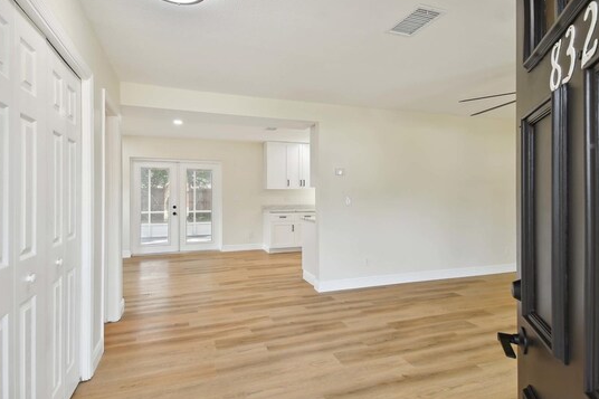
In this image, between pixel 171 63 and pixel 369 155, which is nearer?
pixel 171 63

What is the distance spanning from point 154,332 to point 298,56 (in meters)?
2.81

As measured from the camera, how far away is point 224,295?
3952 millimetres

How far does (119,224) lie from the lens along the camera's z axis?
3.11m

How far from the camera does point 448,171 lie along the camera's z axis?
15.9 ft

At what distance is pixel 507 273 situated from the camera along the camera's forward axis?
16.8 feet

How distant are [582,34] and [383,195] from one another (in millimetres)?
4028

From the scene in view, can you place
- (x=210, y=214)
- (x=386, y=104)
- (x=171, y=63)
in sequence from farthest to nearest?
(x=210, y=214), (x=386, y=104), (x=171, y=63)

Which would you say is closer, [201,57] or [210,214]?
[201,57]

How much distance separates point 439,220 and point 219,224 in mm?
4405

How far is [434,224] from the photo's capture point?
4.79 meters

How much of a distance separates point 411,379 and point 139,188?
5.97m

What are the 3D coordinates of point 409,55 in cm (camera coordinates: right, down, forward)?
(93, -123, 269)

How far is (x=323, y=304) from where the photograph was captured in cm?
370

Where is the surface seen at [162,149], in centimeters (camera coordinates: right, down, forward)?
(-286, -105, 640)

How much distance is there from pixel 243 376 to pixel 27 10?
2.41m

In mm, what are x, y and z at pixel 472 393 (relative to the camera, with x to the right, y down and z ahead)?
(1132, 1278, 2133)

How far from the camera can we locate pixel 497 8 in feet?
6.60

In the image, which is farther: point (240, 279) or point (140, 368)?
point (240, 279)

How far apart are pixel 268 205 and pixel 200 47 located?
505 centimetres

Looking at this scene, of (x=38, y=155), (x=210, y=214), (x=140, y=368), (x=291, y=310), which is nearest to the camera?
(x=38, y=155)

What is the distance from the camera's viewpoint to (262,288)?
14.0 ft

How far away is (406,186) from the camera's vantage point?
4631mm
